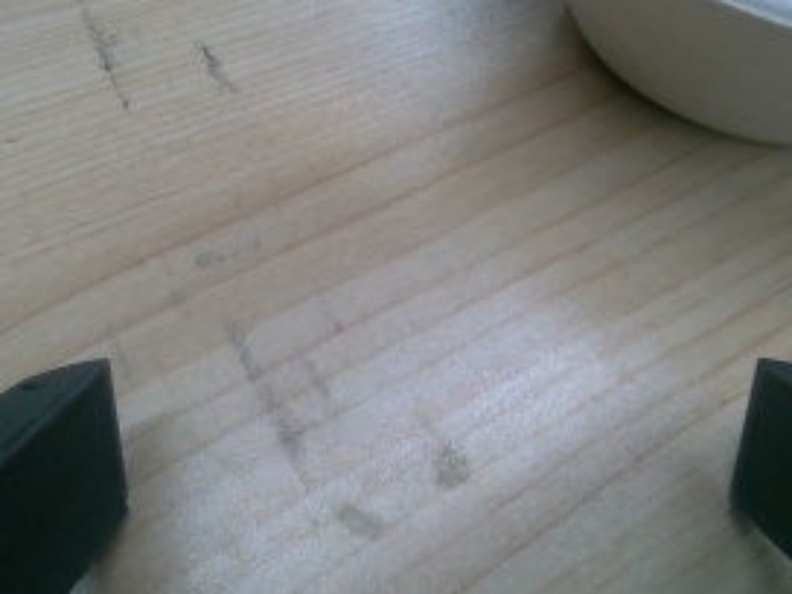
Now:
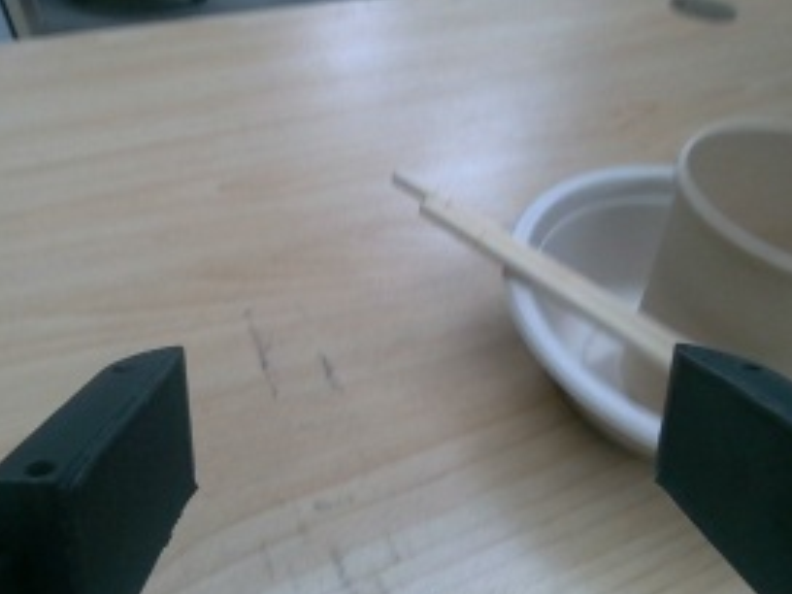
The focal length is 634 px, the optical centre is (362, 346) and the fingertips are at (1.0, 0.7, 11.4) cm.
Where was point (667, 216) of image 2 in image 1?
out of view
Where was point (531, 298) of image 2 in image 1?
out of view
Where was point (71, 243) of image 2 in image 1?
out of view
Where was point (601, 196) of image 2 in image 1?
out of view
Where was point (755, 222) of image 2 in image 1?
out of view
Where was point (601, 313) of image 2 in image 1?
out of view
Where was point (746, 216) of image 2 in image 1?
out of view
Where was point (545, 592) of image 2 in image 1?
[589, 354]
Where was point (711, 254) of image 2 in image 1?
out of view
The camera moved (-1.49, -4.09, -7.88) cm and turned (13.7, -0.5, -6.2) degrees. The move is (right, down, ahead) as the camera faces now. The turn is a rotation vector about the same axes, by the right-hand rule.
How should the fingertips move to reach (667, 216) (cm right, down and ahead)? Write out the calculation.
In image 1: out of view, so can't triangulate
Depth ~ 18.9 cm
Right of the camera = (x - centre x) * depth / focal length = (667 - 362) * 18.9 / 634 = 9.1 cm
Down from the camera = (y - centre y) * depth / focal length = (216 - 346) * 18.9 / 634 = -3.9 cm
Offset = (right, down, depth) - fingertips = (9.1, -3.9, 18.9) - (1.0, 0.7, 11.4) = (8.1, -4.6, 7.5) cm
Between the fingers? no
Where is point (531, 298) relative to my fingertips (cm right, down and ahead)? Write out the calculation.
In image 1: out of view, so can't triangulate
Depth ~ 20.0 cm
Right of the camera = (x - centre x) * depth / focal length = (531 - 362) * 20.0 / 634 = 5.3 cm
Down from the camera = (y - centre y) * depth / focal length = (298 - 346) * 20.0 / 634 = -1.5 cm
Offset = (right, down, depth) - fingertips = (5.3, -1.5, 20.0) - (1.0, 0.7, 11.4) = (4.3, -2.2, 8.6) cm
Between the fingers? no
